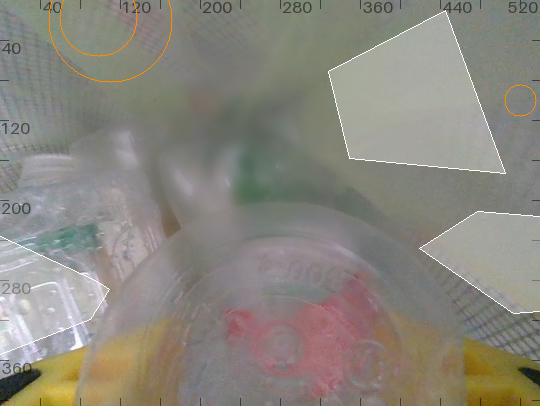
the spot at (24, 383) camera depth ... 6.1 centimetres
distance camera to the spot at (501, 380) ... 5.8 centimetres
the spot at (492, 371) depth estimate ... 6.2 centimetres
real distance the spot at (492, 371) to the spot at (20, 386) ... 8.5 centimetres
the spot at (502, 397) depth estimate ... 5.8 centimetres
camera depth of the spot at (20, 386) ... 6.0 centimetres
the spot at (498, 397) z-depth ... 5.8 centimetres
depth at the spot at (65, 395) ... 5.9 centimetres
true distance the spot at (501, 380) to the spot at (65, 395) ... 7.5 centimetres
